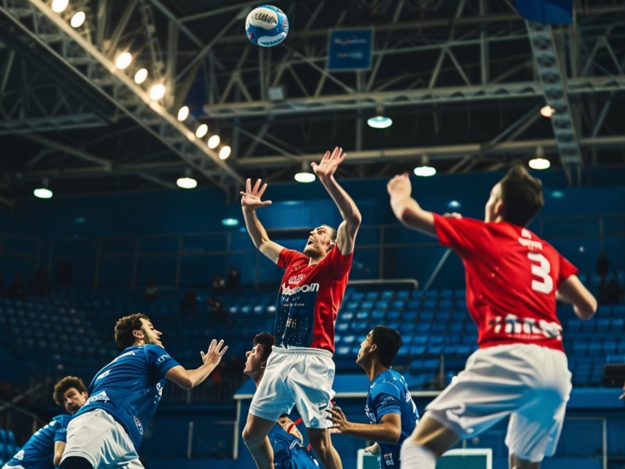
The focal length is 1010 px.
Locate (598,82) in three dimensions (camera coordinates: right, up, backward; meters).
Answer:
(7.03, 3.73, -25.04)

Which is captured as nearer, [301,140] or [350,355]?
[350,355]

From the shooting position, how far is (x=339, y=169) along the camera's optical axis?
33227 millimetres

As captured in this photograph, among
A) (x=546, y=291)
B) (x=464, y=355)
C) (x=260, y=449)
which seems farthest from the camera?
(x=464, y=355)

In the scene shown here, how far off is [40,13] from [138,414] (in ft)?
47.0

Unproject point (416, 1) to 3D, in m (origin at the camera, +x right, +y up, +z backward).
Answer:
(2.75, 6.20, -26.93)

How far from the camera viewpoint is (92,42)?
77.1 feet

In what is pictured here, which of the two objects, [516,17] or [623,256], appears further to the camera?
[623,256]

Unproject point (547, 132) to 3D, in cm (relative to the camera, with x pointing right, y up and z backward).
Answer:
(733, 319, -3179)

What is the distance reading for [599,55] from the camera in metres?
29.3

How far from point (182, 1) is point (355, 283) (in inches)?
394

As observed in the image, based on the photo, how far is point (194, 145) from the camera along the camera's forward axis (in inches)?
1129

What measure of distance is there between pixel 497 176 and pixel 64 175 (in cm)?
1432

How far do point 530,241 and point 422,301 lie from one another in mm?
22911

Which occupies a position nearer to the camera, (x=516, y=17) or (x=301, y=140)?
(x=516, y=17)

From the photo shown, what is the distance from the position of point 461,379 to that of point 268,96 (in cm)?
2288

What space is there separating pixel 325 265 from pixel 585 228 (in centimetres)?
2303

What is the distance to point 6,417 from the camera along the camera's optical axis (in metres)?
25.4

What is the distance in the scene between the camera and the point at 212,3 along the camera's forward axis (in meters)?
26.1

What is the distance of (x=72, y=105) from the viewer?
102 ft

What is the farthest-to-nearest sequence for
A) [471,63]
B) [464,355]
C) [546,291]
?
[471,63], [464,355], [546,291]

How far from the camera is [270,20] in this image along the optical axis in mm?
15792

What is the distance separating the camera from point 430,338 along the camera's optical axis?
26224 millimetres
